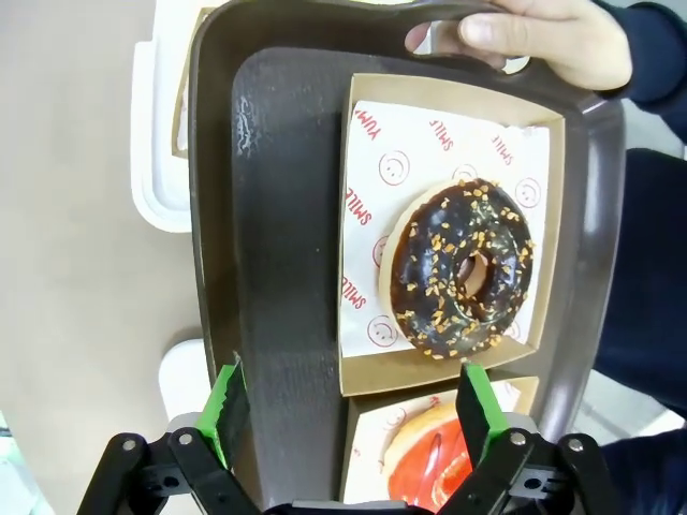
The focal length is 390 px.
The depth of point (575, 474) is 7.3 centimetres.
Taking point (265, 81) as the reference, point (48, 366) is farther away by 18.1 centimetres.
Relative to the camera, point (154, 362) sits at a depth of 37.8 centimetres.
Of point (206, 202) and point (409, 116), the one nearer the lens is point (206, 202).
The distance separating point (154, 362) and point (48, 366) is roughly 13.6 centimetres.
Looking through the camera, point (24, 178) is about 28.9 centimetres away.
